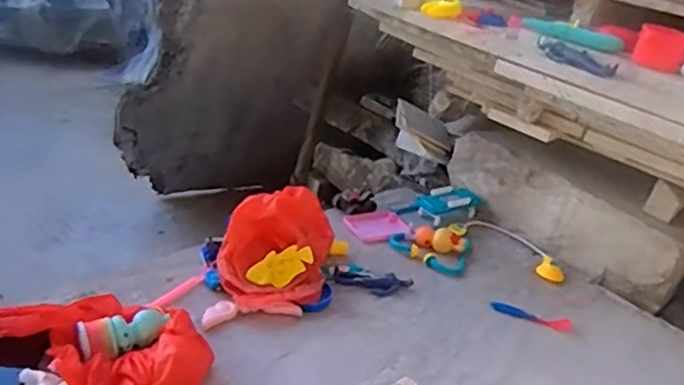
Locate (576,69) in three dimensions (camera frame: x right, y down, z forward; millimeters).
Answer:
(341, -179, 932)

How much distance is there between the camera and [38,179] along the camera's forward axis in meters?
2.004

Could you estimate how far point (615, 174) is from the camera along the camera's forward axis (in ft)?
3.990

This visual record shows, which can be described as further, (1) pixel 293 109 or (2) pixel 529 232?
(1) pixel 293 109

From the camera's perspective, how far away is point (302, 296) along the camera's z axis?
96.6 cm

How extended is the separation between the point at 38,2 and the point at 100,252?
1.177 m

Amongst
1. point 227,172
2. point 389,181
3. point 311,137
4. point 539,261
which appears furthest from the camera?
point 227,172

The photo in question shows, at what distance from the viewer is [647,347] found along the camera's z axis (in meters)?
0.969

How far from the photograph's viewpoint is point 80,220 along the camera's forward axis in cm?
194.0

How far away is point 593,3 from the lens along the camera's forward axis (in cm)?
104.3

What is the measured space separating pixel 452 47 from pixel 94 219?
1.311 m

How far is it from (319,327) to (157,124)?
953 millimetres

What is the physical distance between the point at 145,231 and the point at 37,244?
31.0 cm

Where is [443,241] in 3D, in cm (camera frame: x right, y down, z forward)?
(18.5, 8.9, 116.9)

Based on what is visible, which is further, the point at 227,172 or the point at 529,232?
the point at 227,172

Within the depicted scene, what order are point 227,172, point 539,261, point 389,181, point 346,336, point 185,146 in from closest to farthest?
point 346,336, point 539,261, point 389,181, point 185,146, point 227,172

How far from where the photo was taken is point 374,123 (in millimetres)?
1763

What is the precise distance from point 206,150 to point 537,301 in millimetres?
1203

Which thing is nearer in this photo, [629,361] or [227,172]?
[629,361]

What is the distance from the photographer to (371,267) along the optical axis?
3.655 feet

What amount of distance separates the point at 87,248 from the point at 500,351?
1.394 m

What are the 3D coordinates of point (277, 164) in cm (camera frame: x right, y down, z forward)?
(-23.6, -10.1, 230.6)

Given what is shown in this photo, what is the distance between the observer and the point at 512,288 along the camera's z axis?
1088 mm
